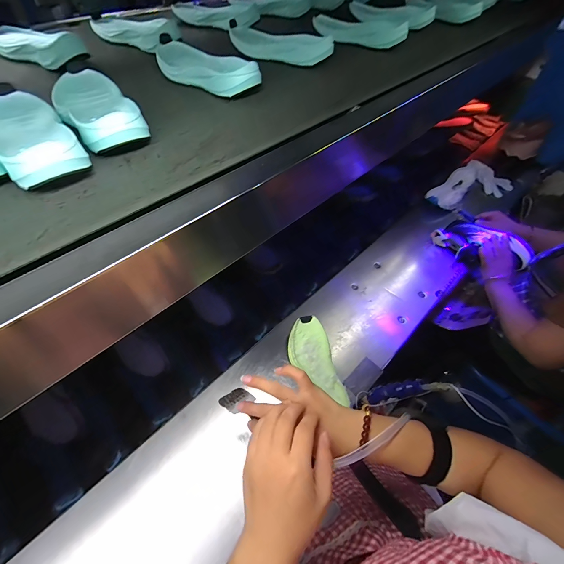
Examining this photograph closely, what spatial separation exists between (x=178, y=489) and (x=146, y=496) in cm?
5.2

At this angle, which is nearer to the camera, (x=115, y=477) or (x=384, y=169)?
(x=115, y=477)

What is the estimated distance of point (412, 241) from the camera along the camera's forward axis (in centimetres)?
89.8

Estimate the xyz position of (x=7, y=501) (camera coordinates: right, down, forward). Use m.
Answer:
(-0.484, 0.387, 0.514)

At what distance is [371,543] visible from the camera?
35.4cm

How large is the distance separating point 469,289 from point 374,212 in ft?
1.330

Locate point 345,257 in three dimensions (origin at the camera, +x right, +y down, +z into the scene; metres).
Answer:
(0.193, -0.073, 0.885)

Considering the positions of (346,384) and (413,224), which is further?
(413,224)

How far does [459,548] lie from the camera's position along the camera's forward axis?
24.5 centimetres

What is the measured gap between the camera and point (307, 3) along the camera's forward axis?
81.3cm

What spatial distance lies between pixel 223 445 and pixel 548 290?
2.541 ft

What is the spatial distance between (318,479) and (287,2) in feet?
3.671

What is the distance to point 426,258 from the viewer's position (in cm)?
87.1

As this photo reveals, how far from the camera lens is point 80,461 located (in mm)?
564

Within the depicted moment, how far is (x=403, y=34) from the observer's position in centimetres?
65.5

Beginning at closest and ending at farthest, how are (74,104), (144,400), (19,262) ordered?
(19,262), (74,104), (144,400)

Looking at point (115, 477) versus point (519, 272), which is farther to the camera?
point (519, 272)

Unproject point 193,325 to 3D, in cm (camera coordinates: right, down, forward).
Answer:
(-21.3, 10.5, 69.9)

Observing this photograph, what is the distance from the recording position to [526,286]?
725 mm

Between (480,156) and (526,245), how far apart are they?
556 mm

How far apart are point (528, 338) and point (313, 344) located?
0.465 meters

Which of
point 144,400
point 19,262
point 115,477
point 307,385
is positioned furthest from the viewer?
point 144,400

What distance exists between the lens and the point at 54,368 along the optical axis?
0.555m
